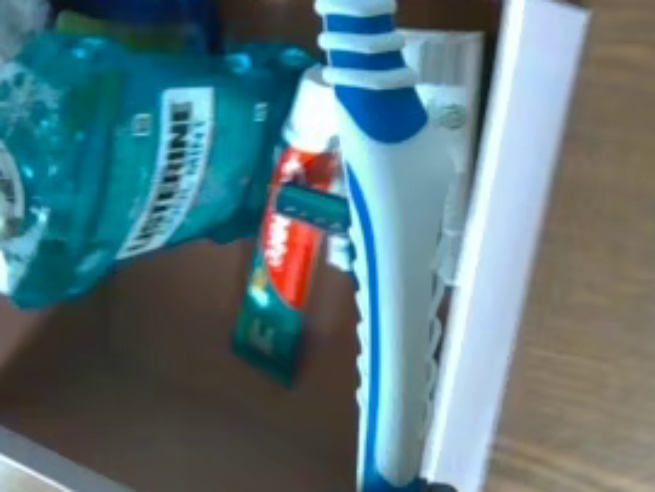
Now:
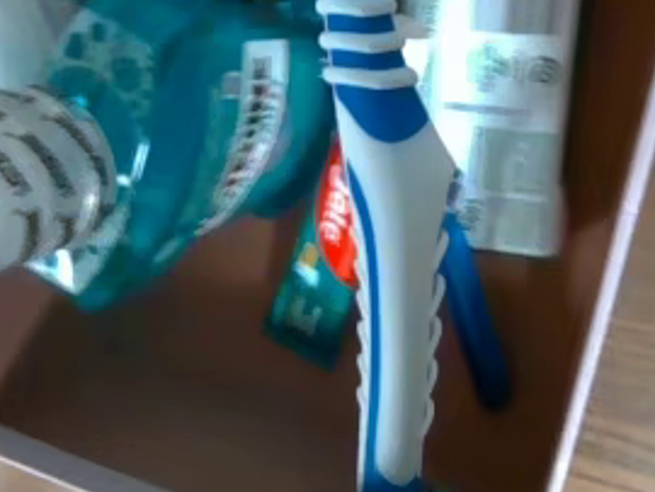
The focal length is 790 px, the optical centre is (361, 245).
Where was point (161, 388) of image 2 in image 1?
[139, 398]
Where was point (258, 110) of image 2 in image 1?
[182, 147]
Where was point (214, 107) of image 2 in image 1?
[123, 143]
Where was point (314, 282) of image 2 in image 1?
[264, 304]
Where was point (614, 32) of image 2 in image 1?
hidden
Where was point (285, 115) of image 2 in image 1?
[213, 151]
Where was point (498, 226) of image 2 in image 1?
hidden
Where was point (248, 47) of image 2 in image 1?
[165, 94]
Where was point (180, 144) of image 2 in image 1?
[92, 173]
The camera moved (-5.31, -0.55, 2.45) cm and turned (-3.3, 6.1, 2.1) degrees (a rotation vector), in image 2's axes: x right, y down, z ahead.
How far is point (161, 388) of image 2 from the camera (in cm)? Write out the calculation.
Same point in image 1: (139, 398)
Lens distortion: small
With the camera's turn undone = (139, 398) rotated by (3.3, -6.1, -2.1) degrees = (53, 366)
Shift in x = 53 - 161 = -108 px
Pixels from centre = 53 - 361 = -308 px
Depth = (focal length * move right - pixels from centre * move ahead) / shift = (790 * (-5.31) - (-308) * 2.45) / (-108) = (-4194.9 - (-754.6)) / (-108) = -3440.3 / (-108) = 31.9 cm
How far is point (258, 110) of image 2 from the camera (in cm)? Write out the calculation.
Same point in image 1: (182, 147)
Lens distortion: small
With the camera's turn undone = (182, 147) rotated by (3.3, -6.1, -2.1) degrees = (84, 105)
Shift in x = 84 - 258 = -174 px
Pixels from centre = 84 - 361 = -277 px
Depth = (focal length * move right - pixels from centre * move ahead) / shift = (790 * (-5.31) - (-277) * 2.45) / (-174) = (-4194.9 - (-678.65)) / (-174) = -3516.25 / (-174) = 20.2 cm
